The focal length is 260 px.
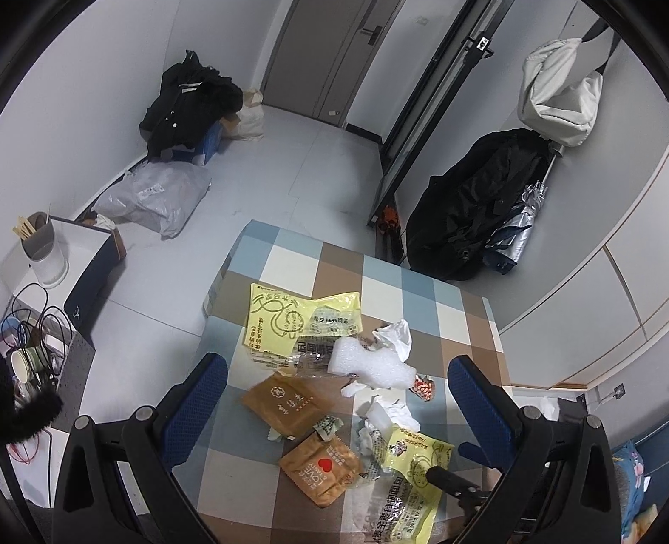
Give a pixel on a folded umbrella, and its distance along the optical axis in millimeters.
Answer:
(521, 233), 424 millimeters

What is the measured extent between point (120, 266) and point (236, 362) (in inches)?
27.49

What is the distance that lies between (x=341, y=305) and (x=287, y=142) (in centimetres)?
152.8

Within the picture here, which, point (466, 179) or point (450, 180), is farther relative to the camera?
point (450, 180)

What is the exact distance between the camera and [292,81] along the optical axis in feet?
5.96

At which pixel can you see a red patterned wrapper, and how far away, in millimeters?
(423,385), 255 millimeters

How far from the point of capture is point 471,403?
7.8 cm

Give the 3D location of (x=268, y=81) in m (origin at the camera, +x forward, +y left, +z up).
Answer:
(1.812, 0.579, 1.685)

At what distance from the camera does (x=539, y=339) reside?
495 millimetres

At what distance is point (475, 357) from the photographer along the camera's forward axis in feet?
1.08

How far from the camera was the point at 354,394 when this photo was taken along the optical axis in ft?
0.79

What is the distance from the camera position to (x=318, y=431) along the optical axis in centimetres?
19.9

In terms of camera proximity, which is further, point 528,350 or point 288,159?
point 288,159

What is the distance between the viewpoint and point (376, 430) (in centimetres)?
20.2

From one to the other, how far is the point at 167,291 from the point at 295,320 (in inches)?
22.98

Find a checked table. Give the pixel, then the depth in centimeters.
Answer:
(421, 292), 37.2 centimeters

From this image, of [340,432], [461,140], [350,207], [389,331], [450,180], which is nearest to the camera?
[340,432]

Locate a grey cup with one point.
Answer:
(43,246)

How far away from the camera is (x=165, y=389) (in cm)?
48.1

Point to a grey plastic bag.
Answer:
(154, 199)

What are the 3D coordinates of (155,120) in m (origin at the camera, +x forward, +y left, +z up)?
(0.662, 0.642, 0.557)

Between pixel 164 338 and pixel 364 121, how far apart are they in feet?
7.42
